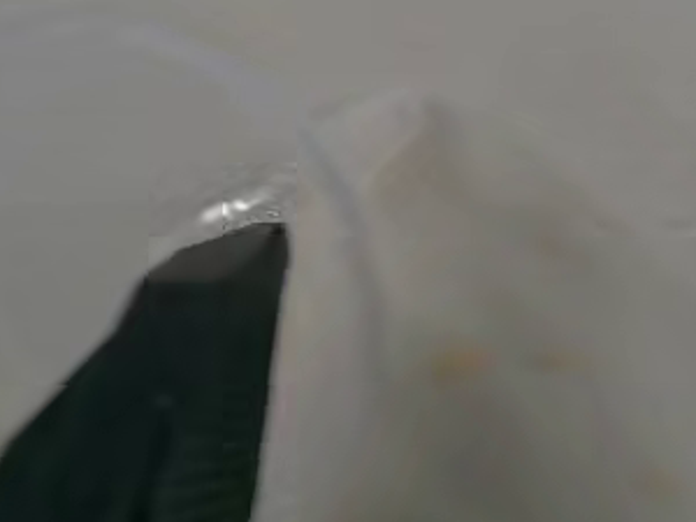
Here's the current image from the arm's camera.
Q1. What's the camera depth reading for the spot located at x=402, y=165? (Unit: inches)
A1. About 6.2 inches.

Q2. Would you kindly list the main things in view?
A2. A dark tapering object, a shiny clear patch at its tip, and a pale blurry item with faint spots are in view against a grey background.

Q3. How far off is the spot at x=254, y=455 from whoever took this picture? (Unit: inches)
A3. I'd say 3.3 inches.

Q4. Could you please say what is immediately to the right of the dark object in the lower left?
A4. A pale, whitish, blurry item with faint orange-brown spots is next to it on the right.

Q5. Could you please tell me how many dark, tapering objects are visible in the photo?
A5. There is one dark, tapering object.

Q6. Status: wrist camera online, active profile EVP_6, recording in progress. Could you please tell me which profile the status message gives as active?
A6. The active profile is EVP_6.

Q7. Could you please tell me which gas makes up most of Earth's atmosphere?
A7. Nitrogen makes up most of Earth's atmosphere.

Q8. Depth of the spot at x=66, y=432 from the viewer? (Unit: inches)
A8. I'd estimate 2.7 inches.

